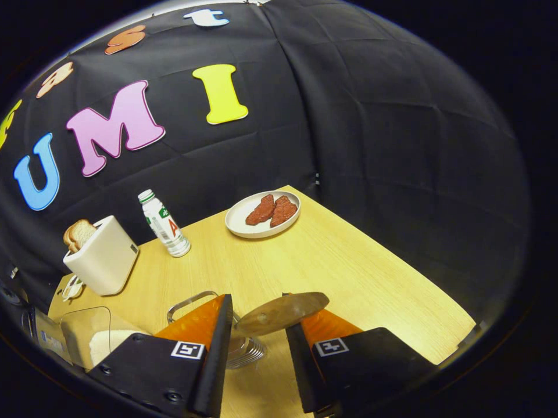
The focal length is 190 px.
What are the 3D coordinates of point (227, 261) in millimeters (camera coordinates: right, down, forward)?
(-108, 128, 375)

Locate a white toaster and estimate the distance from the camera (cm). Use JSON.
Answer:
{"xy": [102, 261], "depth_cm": 27.6}

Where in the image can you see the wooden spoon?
(282, 312)

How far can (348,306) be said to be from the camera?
8.62 inches

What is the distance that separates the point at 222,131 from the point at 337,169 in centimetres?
50.7

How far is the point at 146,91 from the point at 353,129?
31.40 inches

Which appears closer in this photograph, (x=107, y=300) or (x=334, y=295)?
(x=334, y=295)

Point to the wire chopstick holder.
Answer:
[242,348]

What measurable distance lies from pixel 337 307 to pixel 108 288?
51.5 centimetres

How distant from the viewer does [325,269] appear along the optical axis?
11.69 inches

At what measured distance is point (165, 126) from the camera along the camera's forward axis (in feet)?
1.683

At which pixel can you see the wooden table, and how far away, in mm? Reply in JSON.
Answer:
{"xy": [346, 261], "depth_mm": 301}

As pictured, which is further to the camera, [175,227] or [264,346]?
[175,227]

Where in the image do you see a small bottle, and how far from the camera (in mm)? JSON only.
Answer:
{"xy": [164, 223], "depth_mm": 379}

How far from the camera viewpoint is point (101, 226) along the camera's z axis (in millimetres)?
329

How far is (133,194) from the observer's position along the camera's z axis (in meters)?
0.529

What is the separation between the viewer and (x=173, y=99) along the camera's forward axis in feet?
1.593

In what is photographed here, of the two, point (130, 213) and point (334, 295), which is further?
point (130, 213)

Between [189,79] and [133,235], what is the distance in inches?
28.82

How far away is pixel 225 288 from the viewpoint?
1.004 feet

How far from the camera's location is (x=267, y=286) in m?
0.292

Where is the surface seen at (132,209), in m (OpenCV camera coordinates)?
(-0.538, -0.003, 0.539)
